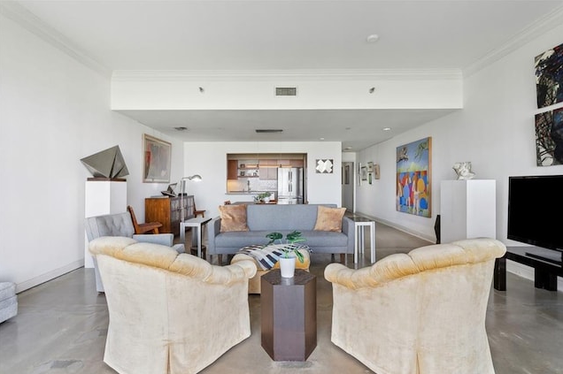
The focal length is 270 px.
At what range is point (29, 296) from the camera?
286cm

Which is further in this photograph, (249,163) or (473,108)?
(249,163)

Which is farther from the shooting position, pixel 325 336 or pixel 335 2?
pixel 335 2

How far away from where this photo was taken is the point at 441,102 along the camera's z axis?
4518 mm

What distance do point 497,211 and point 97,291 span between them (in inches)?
206

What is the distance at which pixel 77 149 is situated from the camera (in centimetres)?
381

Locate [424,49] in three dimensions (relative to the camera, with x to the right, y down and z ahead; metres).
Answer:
(1.98, -1.91, 3.71)

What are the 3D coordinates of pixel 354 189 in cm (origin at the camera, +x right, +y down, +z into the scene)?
(292, 10, 1066)

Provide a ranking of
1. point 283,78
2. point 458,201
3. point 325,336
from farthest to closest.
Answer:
1. point 283,78
2. point 458,201
3. point 325,336

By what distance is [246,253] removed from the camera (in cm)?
310

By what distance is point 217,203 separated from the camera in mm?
8124

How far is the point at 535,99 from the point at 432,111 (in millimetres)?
1623

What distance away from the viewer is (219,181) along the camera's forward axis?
8.08 metres

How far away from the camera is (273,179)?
856cm

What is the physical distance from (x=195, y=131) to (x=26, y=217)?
3.89m

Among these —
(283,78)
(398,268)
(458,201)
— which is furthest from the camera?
(283,78)

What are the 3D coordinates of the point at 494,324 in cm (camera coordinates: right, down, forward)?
(182, 118, 228)

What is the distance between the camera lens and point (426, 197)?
5586 mm

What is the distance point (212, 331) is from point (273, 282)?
0.49m

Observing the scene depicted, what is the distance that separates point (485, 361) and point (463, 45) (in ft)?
12.4

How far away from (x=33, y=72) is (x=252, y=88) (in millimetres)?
2829

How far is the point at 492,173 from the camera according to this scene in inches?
153

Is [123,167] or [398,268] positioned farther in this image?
[123,167]
